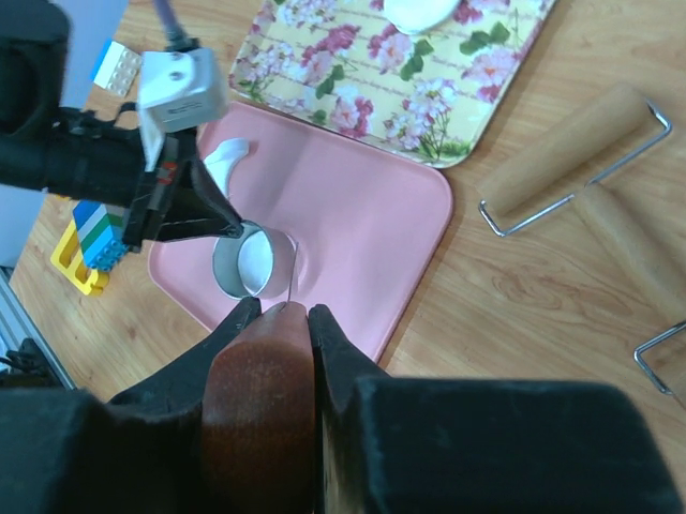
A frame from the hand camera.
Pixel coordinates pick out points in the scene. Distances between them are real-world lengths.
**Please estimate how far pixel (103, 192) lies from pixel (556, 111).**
Around 31.8 centimeters

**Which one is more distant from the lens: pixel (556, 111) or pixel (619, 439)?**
Pixel (556, 111)

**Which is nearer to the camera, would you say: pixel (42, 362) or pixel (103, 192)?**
Pixel (103, 192)

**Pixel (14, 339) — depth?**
Around 66.9 centimeters

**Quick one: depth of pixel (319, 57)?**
Around 45.0 centimeters

